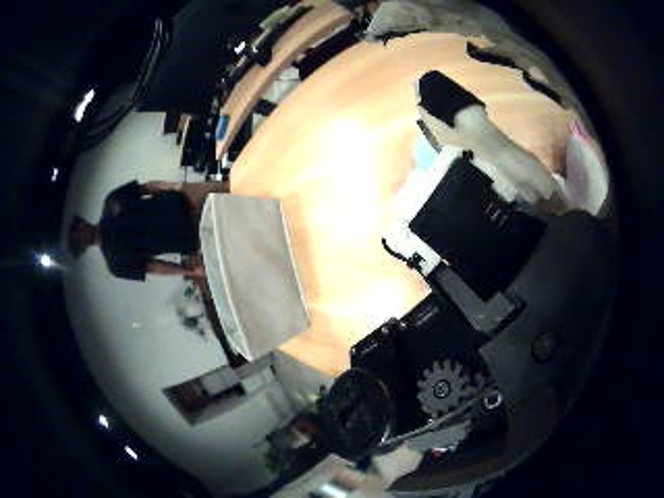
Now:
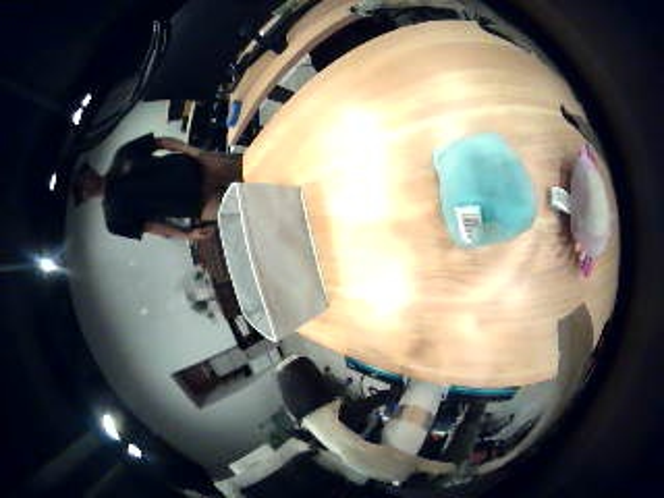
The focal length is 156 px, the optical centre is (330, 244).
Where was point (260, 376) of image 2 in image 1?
[253, 395]
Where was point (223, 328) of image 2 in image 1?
[213, 346]
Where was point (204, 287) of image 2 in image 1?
[194, 303]
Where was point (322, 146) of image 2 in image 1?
[301, 157]
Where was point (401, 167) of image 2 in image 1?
[378, 172]
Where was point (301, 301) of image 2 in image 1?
[282, 319]
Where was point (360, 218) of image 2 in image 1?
[338, 229]
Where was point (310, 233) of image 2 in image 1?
[289, 247]
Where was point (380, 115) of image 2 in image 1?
[356, 122]
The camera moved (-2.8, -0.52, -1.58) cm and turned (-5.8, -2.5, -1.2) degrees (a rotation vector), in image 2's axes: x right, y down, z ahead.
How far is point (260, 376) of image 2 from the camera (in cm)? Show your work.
Same point in image 1: (253, 395)
Lens distortion: too large to triangulate
Depth: about 237.6 cm
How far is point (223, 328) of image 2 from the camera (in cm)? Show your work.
Same point in image 1: (213, 346)
Lens distortion: too large to triangulate
Depth: about 196.3 cm
